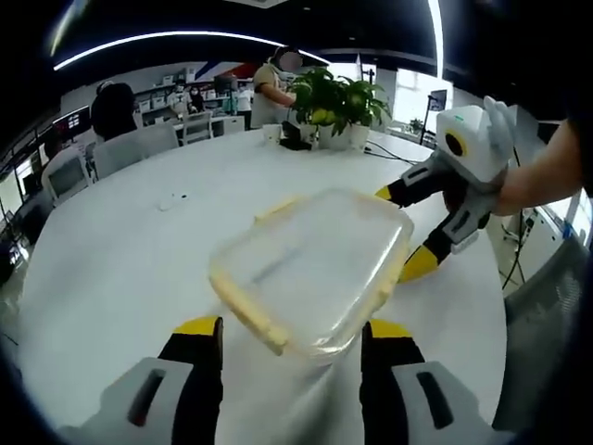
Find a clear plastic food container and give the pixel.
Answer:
[310, 269]

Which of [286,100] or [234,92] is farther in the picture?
[234,92]

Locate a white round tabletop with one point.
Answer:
(111,269)

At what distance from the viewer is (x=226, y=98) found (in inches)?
137.74

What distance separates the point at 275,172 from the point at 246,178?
73mm

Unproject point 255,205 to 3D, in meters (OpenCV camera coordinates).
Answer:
(-0.063, -0.040, 0.317)

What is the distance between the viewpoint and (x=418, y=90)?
9.923 ft

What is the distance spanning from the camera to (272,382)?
0.371 feet

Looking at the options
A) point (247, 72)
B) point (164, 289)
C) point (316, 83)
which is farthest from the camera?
point (247, 72)

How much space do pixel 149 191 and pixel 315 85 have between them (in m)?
0.61

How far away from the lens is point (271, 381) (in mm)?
114

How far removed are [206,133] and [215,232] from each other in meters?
3.16

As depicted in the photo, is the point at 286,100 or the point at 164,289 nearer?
the point at 164,289

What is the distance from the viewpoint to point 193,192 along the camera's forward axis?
0.35 metres

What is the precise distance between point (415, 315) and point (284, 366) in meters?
0.14

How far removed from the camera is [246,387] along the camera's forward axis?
0.353 ft

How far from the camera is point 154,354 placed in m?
0.11

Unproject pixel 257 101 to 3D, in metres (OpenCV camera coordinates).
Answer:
(-0.315, -1.109, 1.416)

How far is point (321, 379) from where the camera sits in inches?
4.57
